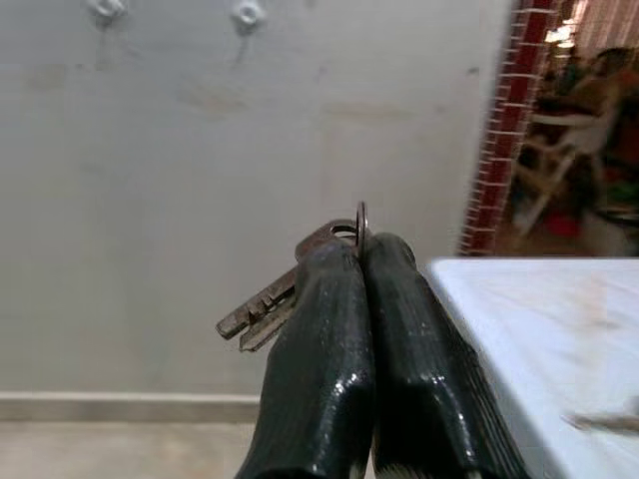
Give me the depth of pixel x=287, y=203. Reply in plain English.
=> Its depth is about 82.8 cm.
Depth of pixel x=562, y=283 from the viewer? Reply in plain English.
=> About 41.1 cm.
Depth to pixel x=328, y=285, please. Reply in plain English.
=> Pixel x=328, y=285 sits about 7.1 cm away.
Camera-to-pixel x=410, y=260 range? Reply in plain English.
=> Looks like 8.6 cm.
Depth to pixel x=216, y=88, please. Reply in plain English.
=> Pixel x=216, y=88 sits about 75.6 cm away.
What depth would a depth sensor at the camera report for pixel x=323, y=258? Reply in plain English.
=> Close to 8.3 cm.
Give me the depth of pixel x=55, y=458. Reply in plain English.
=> 93.8 cm.
